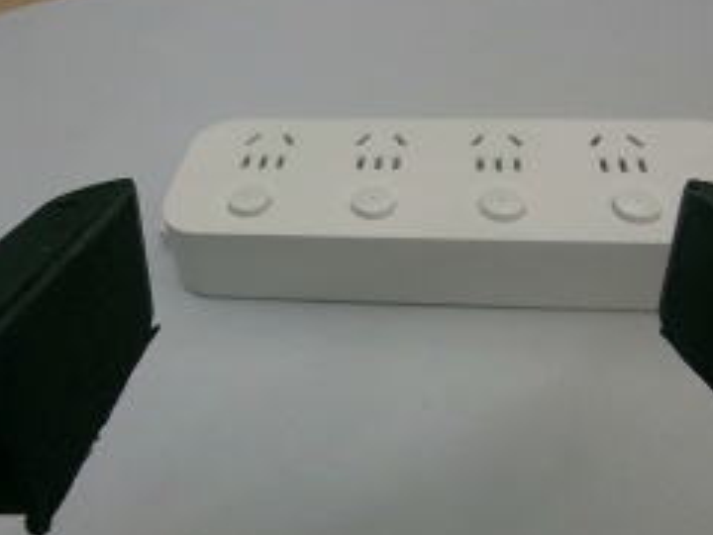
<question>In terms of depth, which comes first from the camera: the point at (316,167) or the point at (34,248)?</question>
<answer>The point at (34,248).</answer>
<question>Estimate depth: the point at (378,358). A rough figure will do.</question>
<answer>0.21 m.</answer>
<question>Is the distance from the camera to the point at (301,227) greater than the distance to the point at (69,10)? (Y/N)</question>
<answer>N.</answer>
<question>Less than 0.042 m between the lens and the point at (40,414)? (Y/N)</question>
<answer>N.</answer>
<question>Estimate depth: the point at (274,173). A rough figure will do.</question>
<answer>0.23 m.</answer>
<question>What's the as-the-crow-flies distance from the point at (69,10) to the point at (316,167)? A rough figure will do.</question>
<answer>0.31 m.</answer>
